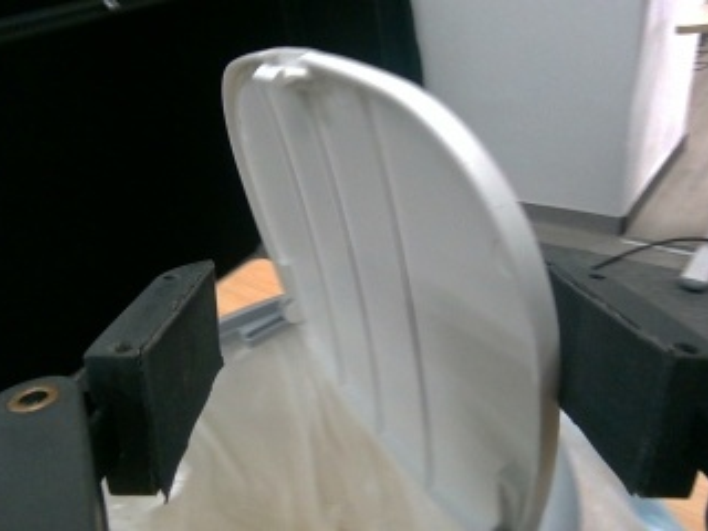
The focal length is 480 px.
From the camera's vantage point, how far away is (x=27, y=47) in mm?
866

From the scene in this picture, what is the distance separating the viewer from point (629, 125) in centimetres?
150.0

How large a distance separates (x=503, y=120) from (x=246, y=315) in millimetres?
1678

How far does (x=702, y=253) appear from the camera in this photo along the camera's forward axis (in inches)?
57.10

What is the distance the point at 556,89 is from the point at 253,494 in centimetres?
162.4

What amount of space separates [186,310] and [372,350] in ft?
0.34

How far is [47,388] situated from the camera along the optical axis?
65 mm

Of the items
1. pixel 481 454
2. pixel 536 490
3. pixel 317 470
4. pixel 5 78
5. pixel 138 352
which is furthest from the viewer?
pixel 5 78

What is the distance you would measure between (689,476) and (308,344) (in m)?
0.19

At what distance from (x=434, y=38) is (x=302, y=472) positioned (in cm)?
172.8

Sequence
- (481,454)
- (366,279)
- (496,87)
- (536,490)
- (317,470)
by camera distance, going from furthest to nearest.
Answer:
(496,87)
(317,470)
(366,279)
(481,454)
(536,490)

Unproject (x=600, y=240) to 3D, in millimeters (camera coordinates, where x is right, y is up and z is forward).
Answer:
(827, 85, 1648)

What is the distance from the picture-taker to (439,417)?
151 millimetres

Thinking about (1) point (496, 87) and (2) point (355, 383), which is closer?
(2) point (355, 383)

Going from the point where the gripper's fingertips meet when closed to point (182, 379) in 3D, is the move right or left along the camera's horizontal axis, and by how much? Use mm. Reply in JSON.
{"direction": "left", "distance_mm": 34}

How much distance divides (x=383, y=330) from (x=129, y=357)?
105mm

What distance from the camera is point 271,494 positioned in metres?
0.29

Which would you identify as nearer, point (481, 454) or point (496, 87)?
point (481, 454)

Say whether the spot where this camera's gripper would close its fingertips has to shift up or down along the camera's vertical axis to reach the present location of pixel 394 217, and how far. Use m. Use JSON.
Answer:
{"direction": "up", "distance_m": 0.019}

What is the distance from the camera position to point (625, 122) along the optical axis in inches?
59.37

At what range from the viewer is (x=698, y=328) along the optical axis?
1267 millimetres

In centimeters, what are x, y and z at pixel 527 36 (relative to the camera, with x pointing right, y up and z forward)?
(54.6, 72.2, 153.4)

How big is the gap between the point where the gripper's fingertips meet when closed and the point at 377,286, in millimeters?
41

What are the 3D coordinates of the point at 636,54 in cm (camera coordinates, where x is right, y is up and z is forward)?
(80.2, 60.2, 139.7)

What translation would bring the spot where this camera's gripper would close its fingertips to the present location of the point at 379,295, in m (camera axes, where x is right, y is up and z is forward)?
(0.004, -0.001, 0.042)

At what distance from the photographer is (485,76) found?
1.68 meters

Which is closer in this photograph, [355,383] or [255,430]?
[355,383]
